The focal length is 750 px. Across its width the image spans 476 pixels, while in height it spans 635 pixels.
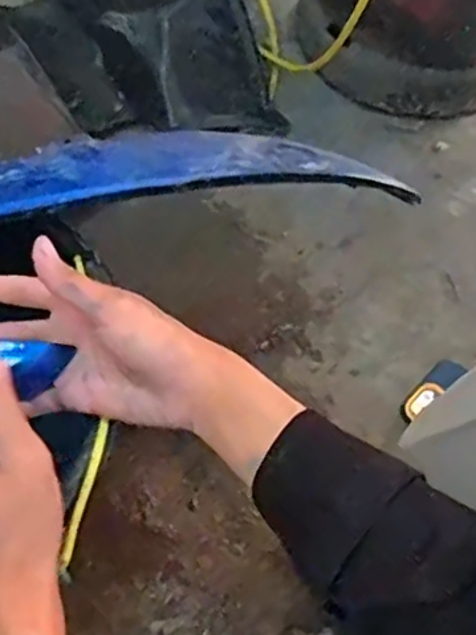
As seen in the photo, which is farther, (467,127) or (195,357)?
(467,127)

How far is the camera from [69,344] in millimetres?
461

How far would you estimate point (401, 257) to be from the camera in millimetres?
846

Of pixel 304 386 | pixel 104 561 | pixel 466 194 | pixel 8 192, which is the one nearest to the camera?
pixel 8 192

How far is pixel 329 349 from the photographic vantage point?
2.623 ft

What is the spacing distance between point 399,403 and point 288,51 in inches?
19.70

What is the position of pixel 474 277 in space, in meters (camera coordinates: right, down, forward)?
(0.257, -0.044, 0.847)

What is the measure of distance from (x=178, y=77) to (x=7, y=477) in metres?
0.61

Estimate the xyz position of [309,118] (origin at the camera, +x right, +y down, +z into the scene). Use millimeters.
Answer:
(88, -247, 940)

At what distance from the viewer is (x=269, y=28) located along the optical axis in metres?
0.97

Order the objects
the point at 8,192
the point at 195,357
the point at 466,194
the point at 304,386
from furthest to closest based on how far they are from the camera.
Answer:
the point at 466,194 > the point at 304,386 > the point at 8,192 > the point at 195,357

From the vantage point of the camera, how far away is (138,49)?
88.3 centimetres

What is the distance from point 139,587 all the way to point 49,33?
66.5 cm

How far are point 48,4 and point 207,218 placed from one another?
364 mm

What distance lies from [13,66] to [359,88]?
41.0 centimetres

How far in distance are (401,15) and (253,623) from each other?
63.5 cm

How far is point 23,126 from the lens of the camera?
31.15 inches

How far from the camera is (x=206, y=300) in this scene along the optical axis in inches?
32.15

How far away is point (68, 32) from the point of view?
0.92 m

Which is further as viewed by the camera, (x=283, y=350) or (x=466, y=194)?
(x=466, y=194)

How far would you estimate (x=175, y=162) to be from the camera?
1.762 ft

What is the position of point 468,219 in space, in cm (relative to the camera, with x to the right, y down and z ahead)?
(25.6, -11.0, 86.0)

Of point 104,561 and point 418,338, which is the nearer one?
point 104,561
